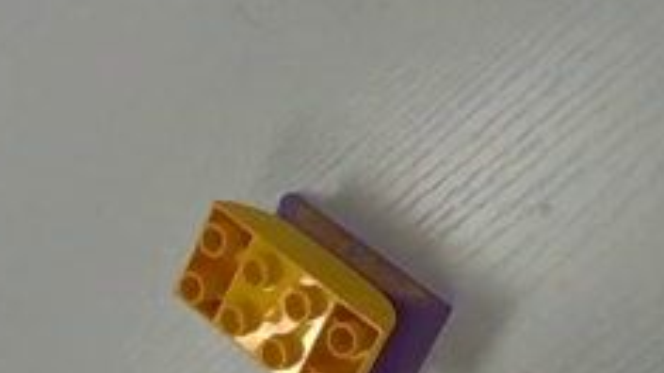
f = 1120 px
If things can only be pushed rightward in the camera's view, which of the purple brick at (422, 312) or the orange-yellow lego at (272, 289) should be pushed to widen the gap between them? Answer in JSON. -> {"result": "the purple brick"}
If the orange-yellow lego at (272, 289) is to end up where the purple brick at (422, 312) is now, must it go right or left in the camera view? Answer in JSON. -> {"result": "right"}
